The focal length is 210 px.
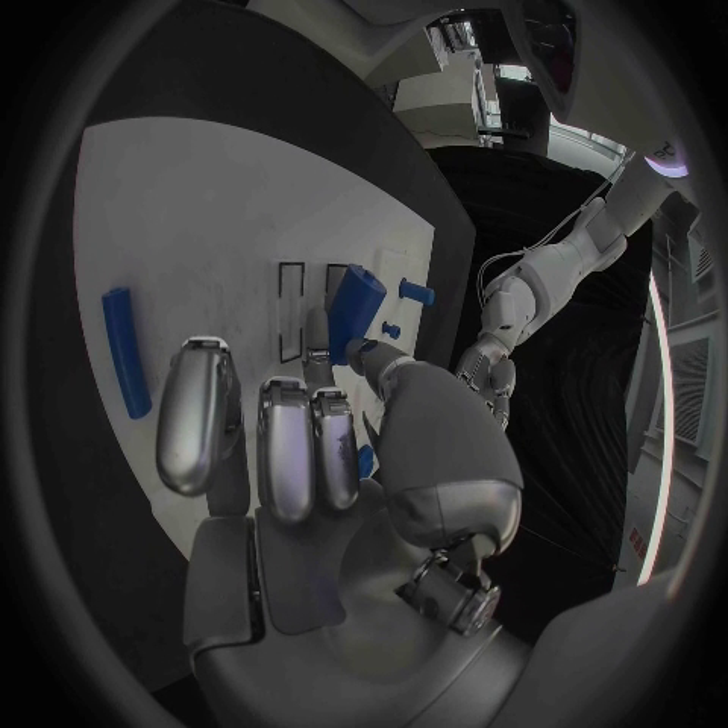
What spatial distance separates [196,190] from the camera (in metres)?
0.072

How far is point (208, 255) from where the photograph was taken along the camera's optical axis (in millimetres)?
89

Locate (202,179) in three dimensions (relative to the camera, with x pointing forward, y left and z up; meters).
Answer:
(0.072, 0.082, 0.078)

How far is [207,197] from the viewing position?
77 mm

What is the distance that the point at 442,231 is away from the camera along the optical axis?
32.7 centimetres

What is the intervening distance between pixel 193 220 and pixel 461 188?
1.545m

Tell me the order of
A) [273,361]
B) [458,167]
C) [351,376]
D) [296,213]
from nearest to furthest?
1. [296,213]
2. [273,361]
3. [351,376]
4. [458,167]

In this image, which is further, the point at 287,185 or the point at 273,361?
the point at 273,361

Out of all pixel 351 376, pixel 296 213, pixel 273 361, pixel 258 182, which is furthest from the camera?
pixel 351 376

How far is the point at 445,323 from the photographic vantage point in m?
0.482

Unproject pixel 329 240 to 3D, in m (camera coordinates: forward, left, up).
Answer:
(0.150, 0.023, 0.078)

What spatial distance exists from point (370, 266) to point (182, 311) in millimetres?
165

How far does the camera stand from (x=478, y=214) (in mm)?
1068

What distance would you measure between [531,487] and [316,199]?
3.558 feet

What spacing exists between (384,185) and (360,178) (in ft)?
0.131

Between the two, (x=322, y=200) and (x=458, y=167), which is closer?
(x=322, y=200)

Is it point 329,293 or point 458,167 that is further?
point 458,167

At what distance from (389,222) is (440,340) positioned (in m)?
0.345

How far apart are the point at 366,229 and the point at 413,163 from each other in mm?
125

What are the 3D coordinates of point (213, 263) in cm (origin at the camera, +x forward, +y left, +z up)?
(9.2, 8.1, 4.5)

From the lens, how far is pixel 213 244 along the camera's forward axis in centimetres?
8.9

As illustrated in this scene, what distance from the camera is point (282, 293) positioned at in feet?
0.409

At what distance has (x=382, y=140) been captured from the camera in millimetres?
160
